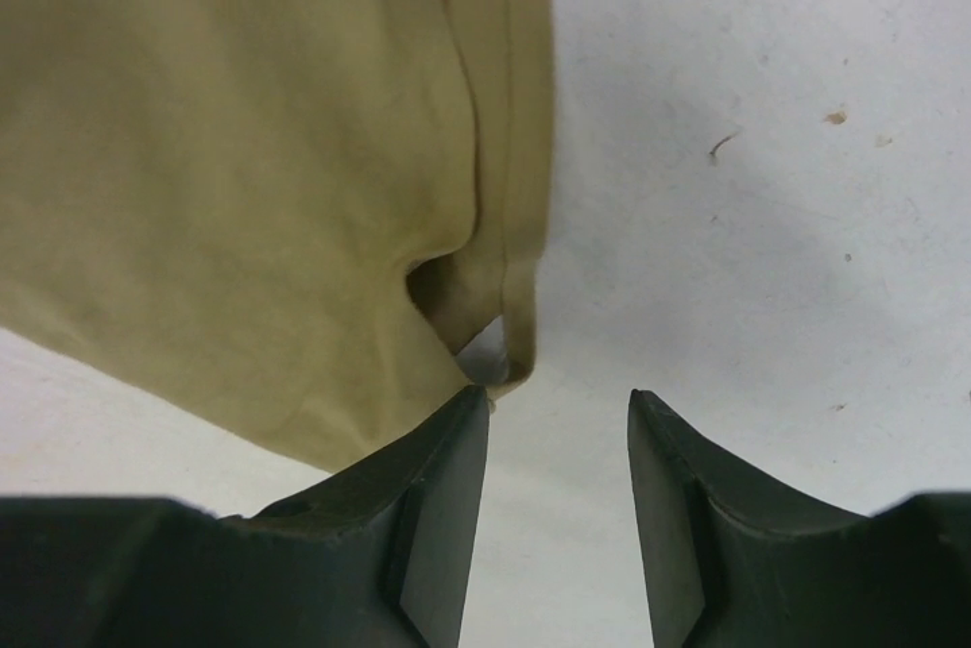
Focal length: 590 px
How far forward must the end effector still travel before its fingertips draw level with the fabric at (271, 154) (millimetres)? A rough figure will do.
31 millimeters

Left or right of the claw is the fabric at (271, 154)?
left

